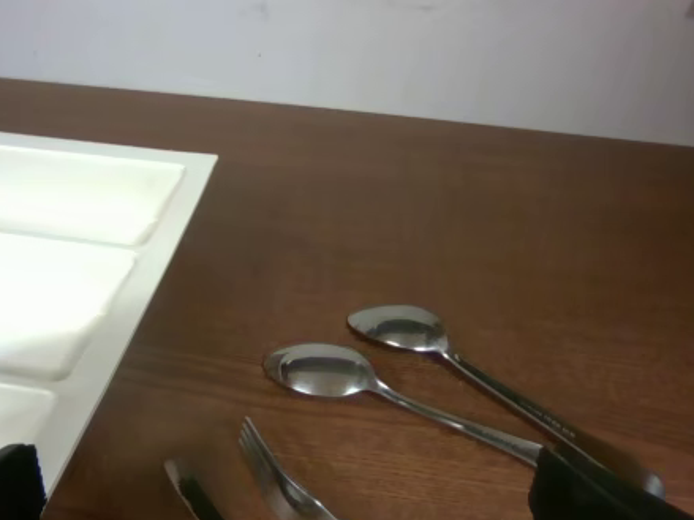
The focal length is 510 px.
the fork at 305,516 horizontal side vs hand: right
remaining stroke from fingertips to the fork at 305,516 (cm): 9.9
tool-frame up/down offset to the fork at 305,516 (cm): 12.5 down
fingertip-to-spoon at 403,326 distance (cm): 24.5
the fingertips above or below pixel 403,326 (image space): below
